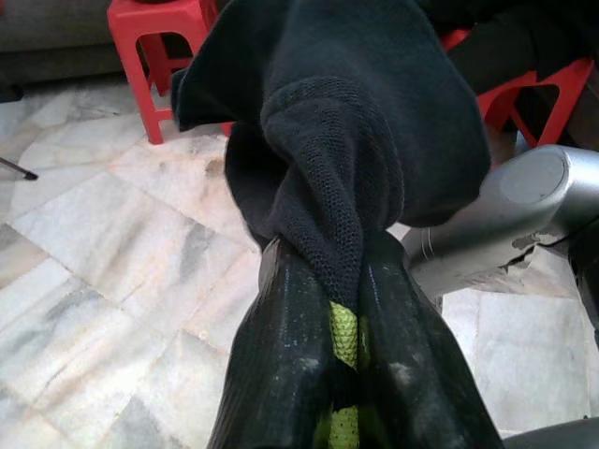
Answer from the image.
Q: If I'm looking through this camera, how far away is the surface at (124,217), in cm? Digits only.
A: 115
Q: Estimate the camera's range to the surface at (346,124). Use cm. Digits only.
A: 8
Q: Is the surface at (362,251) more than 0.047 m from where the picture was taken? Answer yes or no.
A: Yes
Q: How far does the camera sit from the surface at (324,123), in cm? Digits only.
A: 8
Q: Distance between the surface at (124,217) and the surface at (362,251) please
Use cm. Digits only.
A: 121
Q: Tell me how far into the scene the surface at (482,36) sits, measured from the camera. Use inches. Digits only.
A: 31
